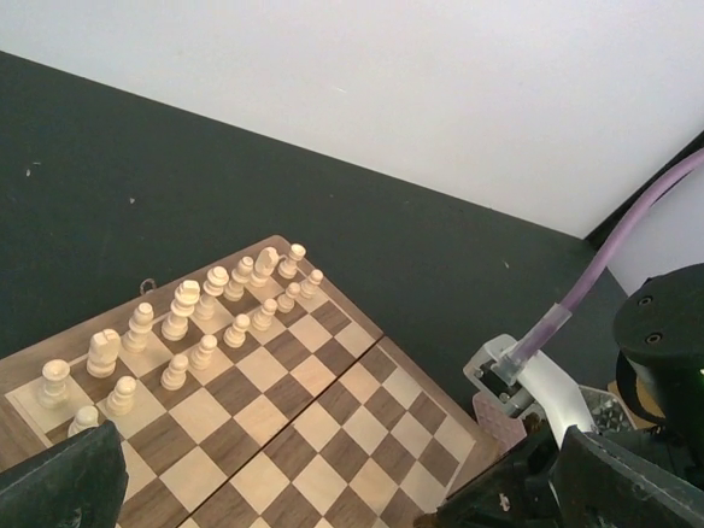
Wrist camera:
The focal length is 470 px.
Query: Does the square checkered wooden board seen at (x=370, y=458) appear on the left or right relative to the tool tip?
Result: right
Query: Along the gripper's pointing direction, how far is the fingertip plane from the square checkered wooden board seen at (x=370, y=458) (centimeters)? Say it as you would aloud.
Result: nineteen centimetres
